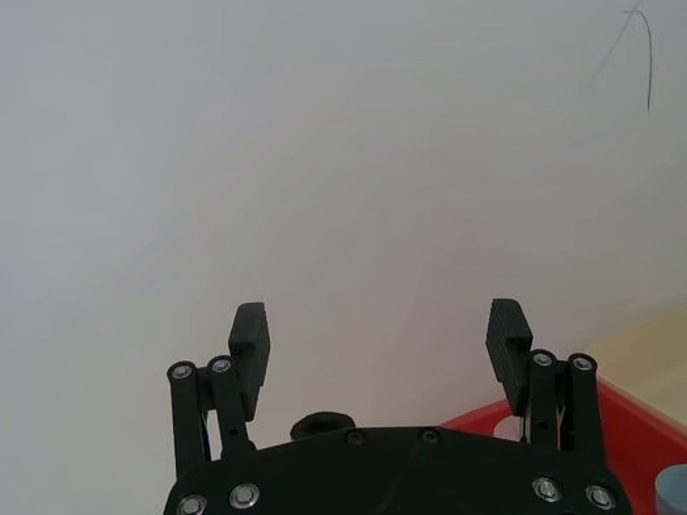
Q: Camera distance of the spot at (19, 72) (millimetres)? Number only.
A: 383
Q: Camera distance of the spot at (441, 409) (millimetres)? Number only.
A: 573
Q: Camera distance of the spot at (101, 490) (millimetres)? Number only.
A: 481
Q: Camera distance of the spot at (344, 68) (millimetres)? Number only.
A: 441
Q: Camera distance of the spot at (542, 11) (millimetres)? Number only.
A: 474
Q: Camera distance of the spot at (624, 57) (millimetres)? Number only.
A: 510
